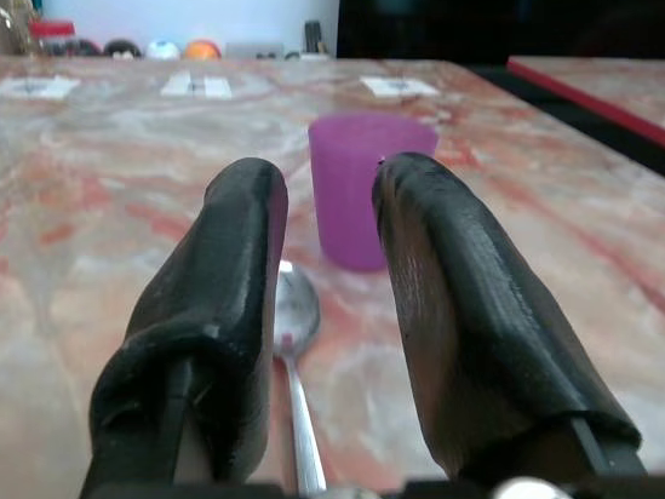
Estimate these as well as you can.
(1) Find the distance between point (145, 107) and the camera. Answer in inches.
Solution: 23.0in.
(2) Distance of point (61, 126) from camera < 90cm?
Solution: Yes.
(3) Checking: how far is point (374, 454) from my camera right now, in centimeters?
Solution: 19.7cm.
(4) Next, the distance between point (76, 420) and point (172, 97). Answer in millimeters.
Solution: 517mm.
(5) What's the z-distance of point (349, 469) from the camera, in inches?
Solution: 7.5in.
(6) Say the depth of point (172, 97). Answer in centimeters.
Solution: 62.8cm.
